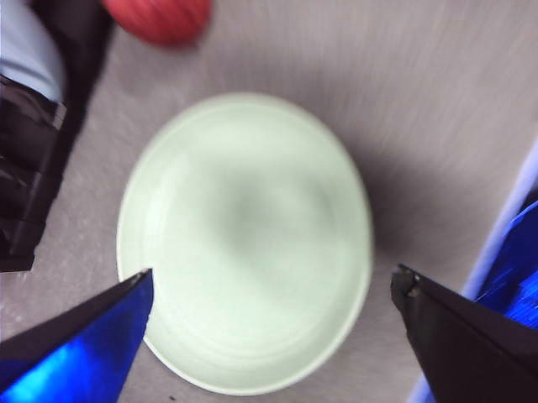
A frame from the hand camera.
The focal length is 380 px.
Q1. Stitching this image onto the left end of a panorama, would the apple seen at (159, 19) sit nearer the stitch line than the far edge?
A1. No

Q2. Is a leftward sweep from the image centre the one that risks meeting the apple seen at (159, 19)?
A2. Yes

